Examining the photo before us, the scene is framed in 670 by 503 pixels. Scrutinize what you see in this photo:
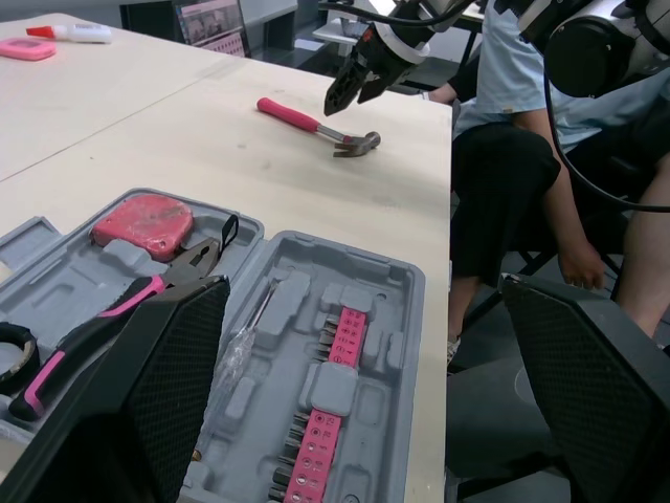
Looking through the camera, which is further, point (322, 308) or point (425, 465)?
point (322, 308)

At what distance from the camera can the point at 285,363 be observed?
24.1 centimetres

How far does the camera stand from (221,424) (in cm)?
20.5

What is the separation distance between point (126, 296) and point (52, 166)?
229mm

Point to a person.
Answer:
(543, 126)

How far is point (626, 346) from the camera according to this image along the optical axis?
6.3 centimetres

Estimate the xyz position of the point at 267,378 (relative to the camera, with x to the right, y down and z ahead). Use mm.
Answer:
(-37, 71, 231)

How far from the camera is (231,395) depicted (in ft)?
0.715

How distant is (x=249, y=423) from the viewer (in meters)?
0.209

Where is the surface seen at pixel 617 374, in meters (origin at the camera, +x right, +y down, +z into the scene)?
(0.044, 0.019, 0.062)

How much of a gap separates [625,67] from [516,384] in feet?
0.880

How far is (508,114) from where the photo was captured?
35.58 inches

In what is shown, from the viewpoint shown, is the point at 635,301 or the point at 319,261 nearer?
the point at 319,261

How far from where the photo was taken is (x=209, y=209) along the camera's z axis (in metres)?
0.335

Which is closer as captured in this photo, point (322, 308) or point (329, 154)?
point (322, 308)

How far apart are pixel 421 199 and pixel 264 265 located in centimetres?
21.8

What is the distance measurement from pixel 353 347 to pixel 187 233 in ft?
0.514

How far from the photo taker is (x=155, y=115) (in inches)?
20.16
